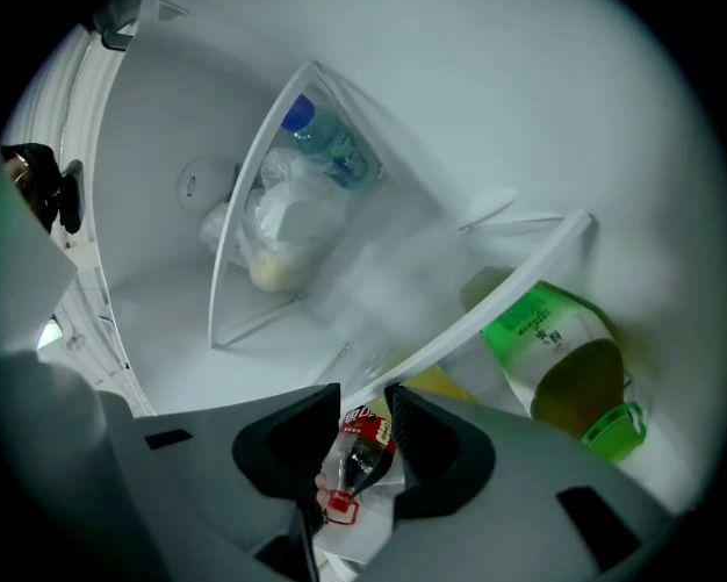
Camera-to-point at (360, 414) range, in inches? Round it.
The point at (360, 414) sits about 10 inches away.
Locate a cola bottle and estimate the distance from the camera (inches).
(358, 447), 8 inches
